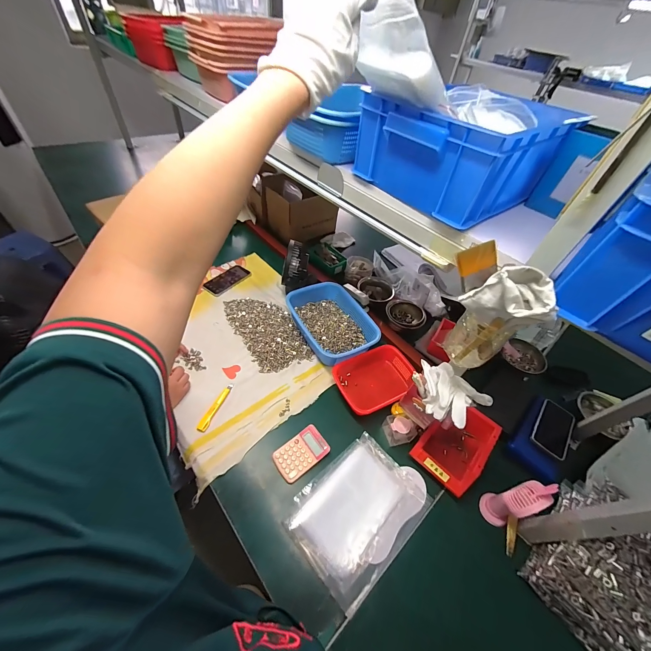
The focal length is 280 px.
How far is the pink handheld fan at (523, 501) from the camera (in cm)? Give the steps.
Opposite edges: (480, 512), (559, 489)
Actual span across the line of sight ≈ 16.2 cm
Span in pixels = √((559 − 480)² + (512 − 489)²) = 82 px
Distance from the camera = focal length × actual span ÷ span in pixels = 280 × 16.2 ÷ 82 = 55.3 cm
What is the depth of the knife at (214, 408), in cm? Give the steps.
Opposite edges: (230, 384), (199, 432)
Actual span across the line of sight ≈ 14.1 cm
Span in pixels = √((230 − 199)² + (432 − 384)²) = 57 px
Distance from the camera = focal length × actual span ÷ span in pixels = 280 × 14.1 ÷ 57 = 69.3 cm
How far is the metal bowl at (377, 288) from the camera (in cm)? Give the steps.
Opposite edges: (357, 288), (393, 289)
Actual span across the line of sight ≈ 12.8 cm
Span in pixels = √((393 − 357)² + (289 − 288)²) = 36 px
Distance from the camera = focal length × actual span ÷ span in pixels = 280 × 12.8 ÷ 36 = 99.6 cm
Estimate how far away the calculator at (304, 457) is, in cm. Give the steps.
Opposite edges: (278, 471), (322, 437)
Actual span across the line of sight ≈ 12.8 cm
Span in pixels = √((322 − 278)² + (471 − 437)²) = 56 px
Distance from the camera = focal length × actual span ÷ span in pixels = 280 × 12.8 ÷ 56 = 64.0 cm
